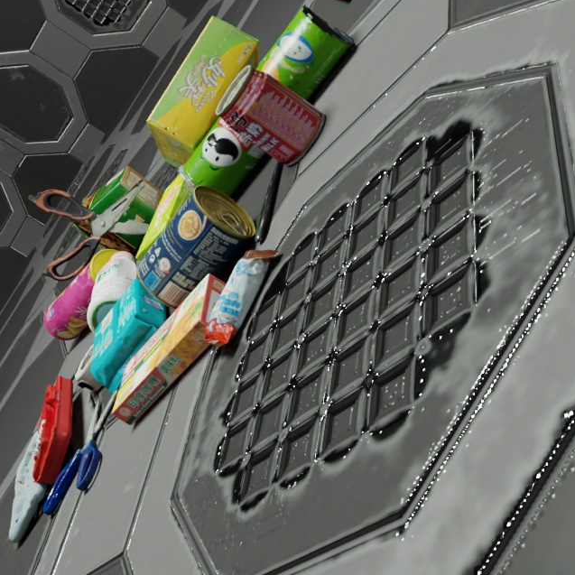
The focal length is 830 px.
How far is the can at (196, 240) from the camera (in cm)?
84.8
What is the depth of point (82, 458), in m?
0.913
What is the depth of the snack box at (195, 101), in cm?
108.7
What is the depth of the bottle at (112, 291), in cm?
111.0
